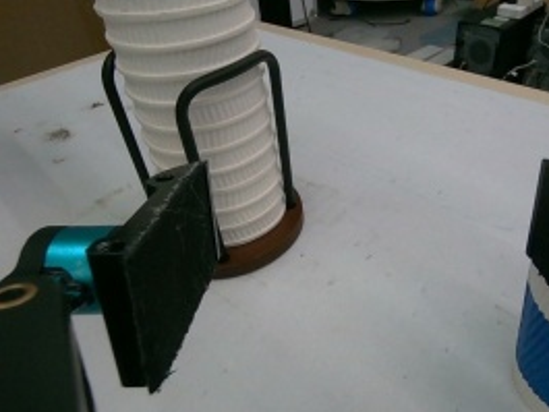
camera range to the point at column 365, row 212 = 32.4 cm
the point at column 541, row 384 z distance from camera = 17.6 cm
the point at column 369, row 50 distance from viewpoint = 57.7 cm
viewer distance to the point at column 46, row 284 = 7.2 cm
